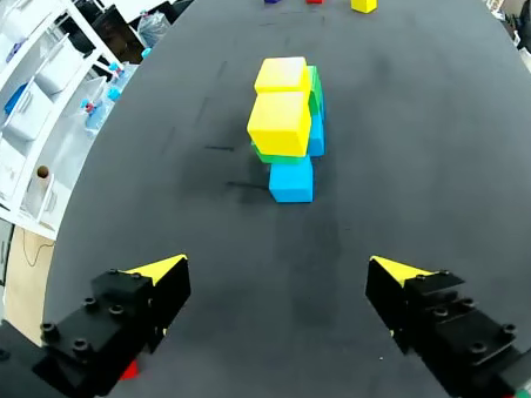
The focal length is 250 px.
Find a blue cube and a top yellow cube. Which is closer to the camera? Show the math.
Blue cube: pixel (290, 184), depth ~ 18.4 cm
Top yellow cube: pixel (282, 75), depth ~ 15.5 cm
Compare the depths: 15.5 < 18.4
Answer: top yellow cube
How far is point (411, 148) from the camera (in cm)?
20.4
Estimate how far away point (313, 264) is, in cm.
18.2
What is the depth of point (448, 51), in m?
0.247
